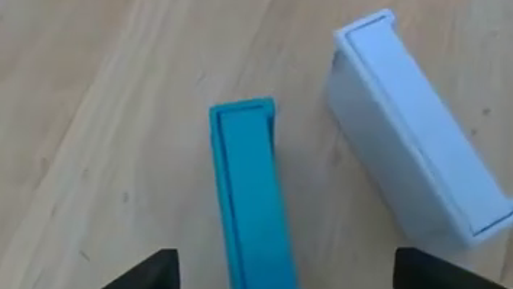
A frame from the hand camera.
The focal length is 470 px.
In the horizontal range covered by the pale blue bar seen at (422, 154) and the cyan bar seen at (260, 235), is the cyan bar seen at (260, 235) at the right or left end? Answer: left
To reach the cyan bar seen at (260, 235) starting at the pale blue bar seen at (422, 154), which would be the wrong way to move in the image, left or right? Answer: right
